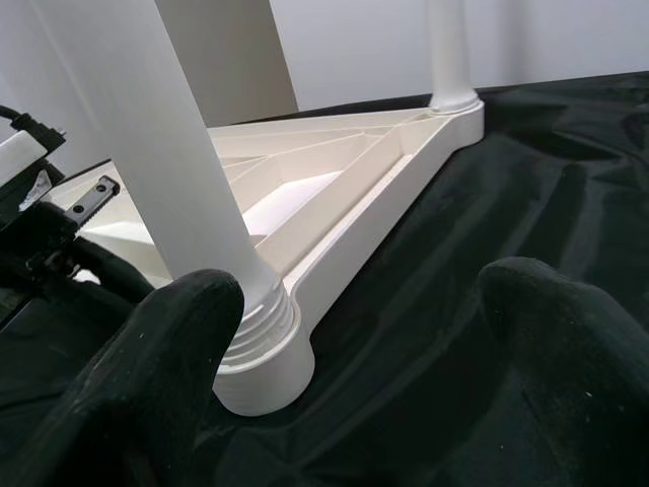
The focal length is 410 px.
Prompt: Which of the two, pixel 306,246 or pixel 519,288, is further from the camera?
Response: pixel 306,246

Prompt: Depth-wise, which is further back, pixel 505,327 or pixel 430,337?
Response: pixel 430,337

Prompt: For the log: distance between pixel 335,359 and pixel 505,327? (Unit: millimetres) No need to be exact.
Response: 150 mm

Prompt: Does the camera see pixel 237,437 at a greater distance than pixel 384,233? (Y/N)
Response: N

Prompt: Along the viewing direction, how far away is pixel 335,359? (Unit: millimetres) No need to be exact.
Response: 230 mm

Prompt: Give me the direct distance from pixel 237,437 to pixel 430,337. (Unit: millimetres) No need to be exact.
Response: 114 mm

